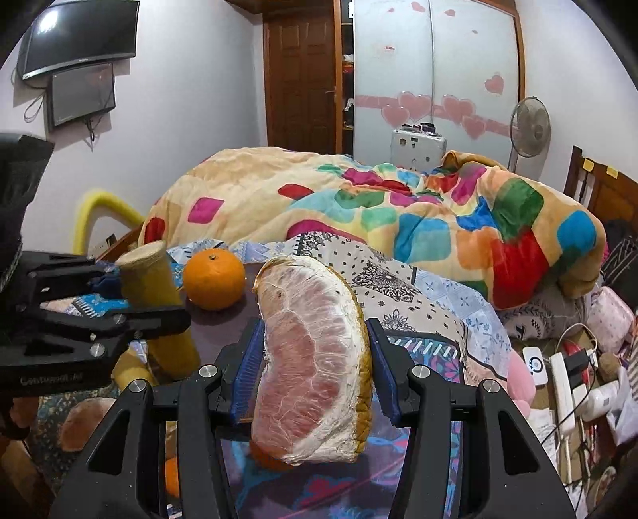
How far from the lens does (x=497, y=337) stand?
1.086 ft

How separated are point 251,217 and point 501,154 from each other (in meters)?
2.027

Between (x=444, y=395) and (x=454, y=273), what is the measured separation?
392 millimetres

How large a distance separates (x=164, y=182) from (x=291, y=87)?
1693 millimetres

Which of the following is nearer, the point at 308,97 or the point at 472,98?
the point at 472,98

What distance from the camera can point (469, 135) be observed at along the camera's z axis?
56.19 inches

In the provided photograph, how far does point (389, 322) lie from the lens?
224 millimetres

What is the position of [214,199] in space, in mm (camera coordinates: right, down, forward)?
(-249, -167, 581)

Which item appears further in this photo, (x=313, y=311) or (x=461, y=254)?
(x=461, y=254)

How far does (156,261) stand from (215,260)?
11.0 centimetres

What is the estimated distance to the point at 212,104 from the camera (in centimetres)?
162.8

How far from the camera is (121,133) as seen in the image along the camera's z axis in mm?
917

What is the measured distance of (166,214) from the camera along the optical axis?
0.622m

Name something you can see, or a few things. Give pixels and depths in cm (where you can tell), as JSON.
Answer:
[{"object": "peeled pink pomelo segment", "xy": [311, 319], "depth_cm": 10.9}, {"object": "power strip", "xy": [562, 383]}]

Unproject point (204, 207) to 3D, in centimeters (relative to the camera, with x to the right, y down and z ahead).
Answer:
(-26.6, -14.2, 56.3)

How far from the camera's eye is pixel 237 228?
505 millimetres

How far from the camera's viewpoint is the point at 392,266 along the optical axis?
38.9cm
